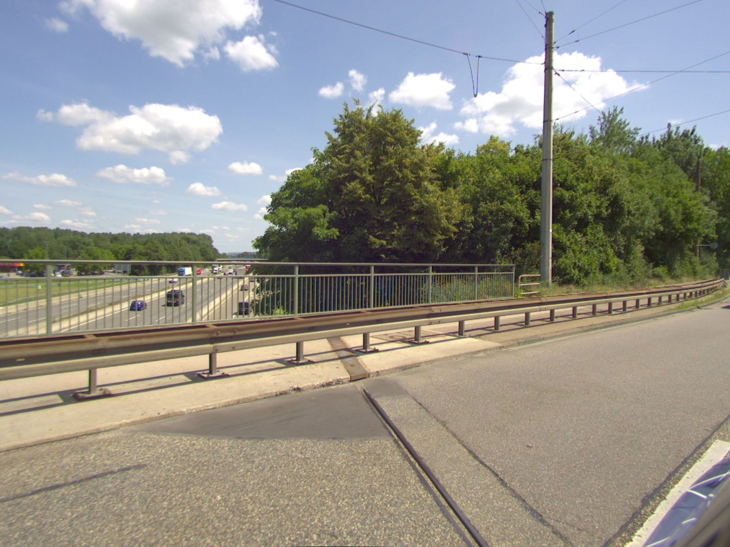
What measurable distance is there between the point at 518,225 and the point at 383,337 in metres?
14.9

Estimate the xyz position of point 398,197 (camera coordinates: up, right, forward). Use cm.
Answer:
(308, 139, 1916)

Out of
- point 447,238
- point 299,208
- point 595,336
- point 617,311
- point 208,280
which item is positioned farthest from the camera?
point 447,238

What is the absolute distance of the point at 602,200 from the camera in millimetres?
25363

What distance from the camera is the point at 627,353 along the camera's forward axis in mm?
8126

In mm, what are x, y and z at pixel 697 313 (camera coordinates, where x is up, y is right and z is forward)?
(-1285, 11021, 15786)

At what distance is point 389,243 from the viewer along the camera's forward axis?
17.4 metres

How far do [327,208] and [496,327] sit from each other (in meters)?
9.79

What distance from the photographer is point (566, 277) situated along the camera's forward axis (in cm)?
2169

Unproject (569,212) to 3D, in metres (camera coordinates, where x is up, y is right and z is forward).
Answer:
(2.85, 9.80, 22.40)

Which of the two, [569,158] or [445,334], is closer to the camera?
[445,334]

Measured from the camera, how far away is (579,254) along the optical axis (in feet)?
73.8

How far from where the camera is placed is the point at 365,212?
1765cm

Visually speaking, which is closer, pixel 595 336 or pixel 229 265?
pixel 229 265

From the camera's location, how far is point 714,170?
55.7m

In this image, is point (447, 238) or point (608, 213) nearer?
point (447, 238)

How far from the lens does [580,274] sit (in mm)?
22193

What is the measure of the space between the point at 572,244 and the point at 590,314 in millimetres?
9885

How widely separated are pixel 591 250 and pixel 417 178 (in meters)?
11.4

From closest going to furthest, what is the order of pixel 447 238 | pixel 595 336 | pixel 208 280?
pixel 208 280 → pixel 595 336 → pixel 447 238

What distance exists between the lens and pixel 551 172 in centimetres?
2051

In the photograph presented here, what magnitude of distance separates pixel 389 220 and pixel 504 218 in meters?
6.50

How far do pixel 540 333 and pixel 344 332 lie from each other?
17.4 feet
